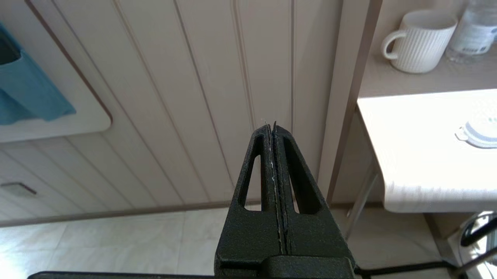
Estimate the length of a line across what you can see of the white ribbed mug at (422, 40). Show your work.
Actual size ~ 9.5 cm
Edges: (399, 29), (443, 51)
Apparent size = sqrt((443 - 399)**2 + (51 - 29)**2) = 49 px
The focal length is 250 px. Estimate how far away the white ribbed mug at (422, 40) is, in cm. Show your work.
Depth = focal length * actual size / apparent size = 250 * 9.5 / 49 = 48.5 cm
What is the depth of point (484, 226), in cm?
87.9
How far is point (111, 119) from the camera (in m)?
0.754
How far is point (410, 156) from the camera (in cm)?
39.0
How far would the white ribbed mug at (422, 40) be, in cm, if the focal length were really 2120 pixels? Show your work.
Depth = focal length * actual size / apparent size = 2120 * 9.5 / 49 = 411.0 cm
